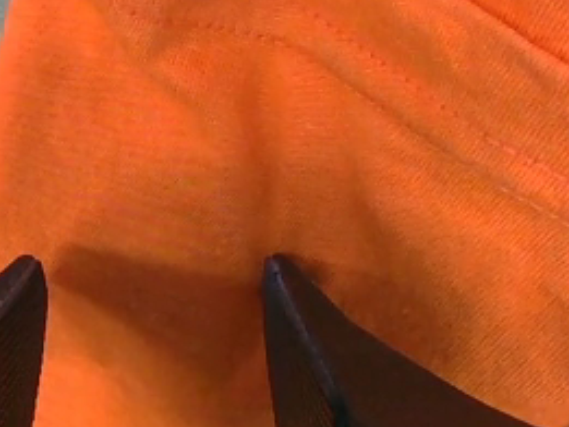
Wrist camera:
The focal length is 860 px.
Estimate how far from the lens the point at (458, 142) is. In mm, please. It's 132 millimeters away.
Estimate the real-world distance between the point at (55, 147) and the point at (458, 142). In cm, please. Just about 6.9 centimeters.
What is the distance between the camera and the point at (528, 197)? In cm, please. 13.1 centimeters or so.
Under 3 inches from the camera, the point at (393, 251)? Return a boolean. False
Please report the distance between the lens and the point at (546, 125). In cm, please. Approximately 12.7 centimeters.
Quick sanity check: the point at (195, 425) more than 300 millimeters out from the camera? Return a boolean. False
